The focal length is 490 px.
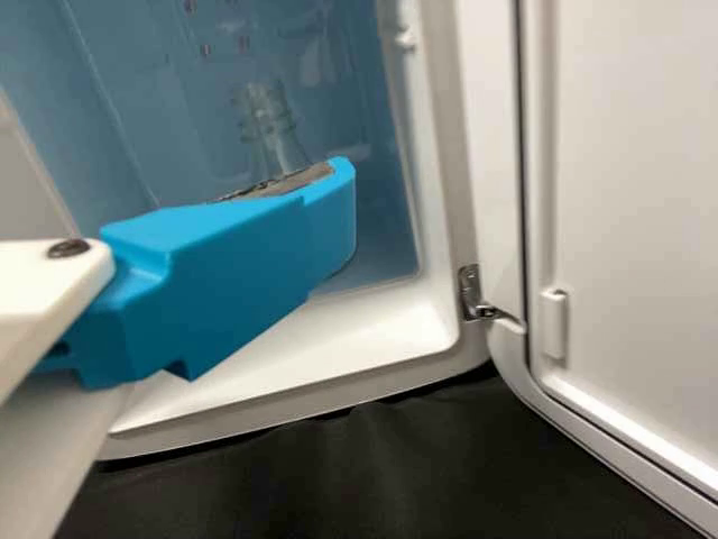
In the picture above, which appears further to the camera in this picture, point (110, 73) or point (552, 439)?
point (110, 73)

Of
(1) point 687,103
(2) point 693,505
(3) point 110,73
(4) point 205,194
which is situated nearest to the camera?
(1) point 687,103

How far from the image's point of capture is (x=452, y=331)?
0.897 ft

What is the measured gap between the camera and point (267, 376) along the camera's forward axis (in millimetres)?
283

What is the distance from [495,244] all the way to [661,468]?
0.11 metres

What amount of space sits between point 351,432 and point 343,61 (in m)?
0.29

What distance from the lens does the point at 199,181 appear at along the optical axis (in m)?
0.42

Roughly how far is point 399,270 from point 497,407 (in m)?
0.12

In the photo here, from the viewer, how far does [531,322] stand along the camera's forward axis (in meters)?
0.22

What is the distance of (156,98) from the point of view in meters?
0.39

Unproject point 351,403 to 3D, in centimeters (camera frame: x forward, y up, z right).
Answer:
(28.6, -7.8, -0.2)

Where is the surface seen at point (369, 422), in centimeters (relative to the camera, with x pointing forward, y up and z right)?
(27.6, -8.6, 0.9)

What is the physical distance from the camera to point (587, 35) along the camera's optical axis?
15.3 cm

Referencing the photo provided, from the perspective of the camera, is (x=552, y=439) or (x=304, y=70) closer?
(x=552, y=439)

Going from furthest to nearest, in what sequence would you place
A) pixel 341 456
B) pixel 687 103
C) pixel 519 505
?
pixel 341 456, pixel 519 505, pixel 687 103

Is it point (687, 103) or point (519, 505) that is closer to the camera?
point (687, 103)

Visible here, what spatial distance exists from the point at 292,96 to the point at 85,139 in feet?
0.52

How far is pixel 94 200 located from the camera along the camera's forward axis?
0.34 meters

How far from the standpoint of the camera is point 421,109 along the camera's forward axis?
8.93 inches

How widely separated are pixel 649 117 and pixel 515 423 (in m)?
0.17

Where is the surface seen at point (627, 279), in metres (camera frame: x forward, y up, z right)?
(0.178, -0.003, 0.099)

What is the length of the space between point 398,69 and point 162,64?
22.1 cm

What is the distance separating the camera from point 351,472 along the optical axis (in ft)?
0.83
